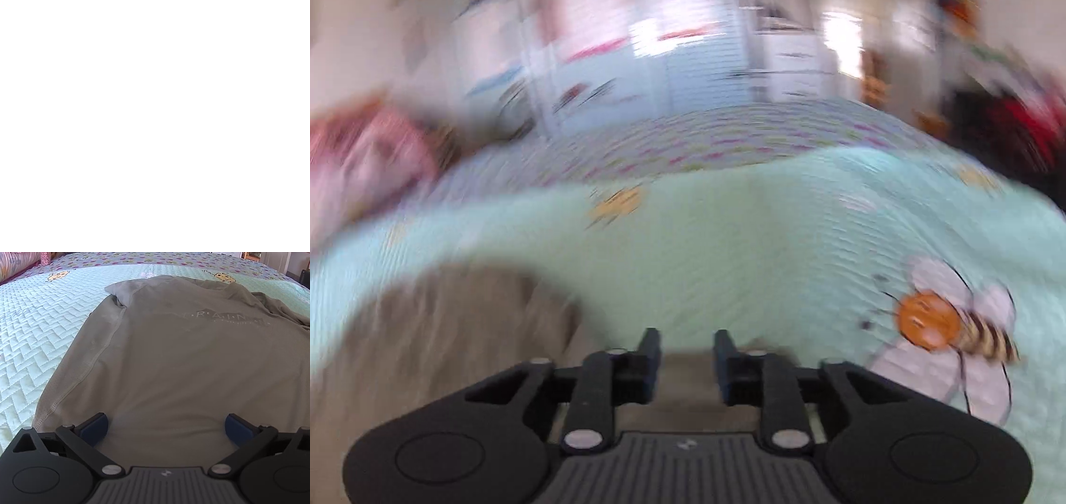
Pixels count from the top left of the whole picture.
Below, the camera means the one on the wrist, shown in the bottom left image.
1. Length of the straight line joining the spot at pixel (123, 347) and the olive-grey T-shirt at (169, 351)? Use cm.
~4.9 centimeters
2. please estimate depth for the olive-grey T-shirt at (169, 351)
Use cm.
Estimated at 19.3 centimeters.
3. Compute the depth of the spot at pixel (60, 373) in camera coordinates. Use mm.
Approximately 169 millimeters.
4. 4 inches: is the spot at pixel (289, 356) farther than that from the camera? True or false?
true
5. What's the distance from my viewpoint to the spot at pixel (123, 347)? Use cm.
It's 19.9 centimeters away.
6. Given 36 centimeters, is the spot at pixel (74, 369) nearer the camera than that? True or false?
true
